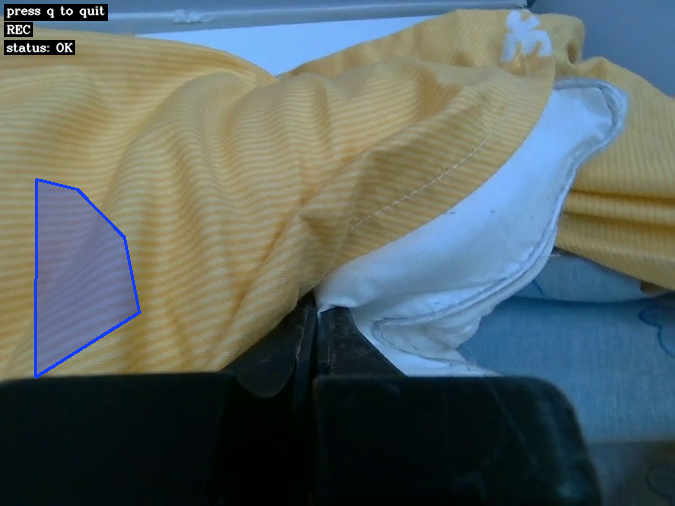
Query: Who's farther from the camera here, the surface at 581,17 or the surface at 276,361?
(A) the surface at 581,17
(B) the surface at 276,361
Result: (A)
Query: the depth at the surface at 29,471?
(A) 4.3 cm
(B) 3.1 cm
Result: (B)
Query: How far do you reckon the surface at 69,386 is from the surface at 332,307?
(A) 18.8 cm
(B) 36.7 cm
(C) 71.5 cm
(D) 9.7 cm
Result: (D)
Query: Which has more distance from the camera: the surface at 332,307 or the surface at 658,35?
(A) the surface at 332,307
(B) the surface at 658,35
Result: (B)
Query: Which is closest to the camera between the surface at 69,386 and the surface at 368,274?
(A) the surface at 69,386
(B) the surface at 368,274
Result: (A)
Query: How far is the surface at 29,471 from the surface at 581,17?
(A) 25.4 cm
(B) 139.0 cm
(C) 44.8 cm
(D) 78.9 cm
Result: (D)
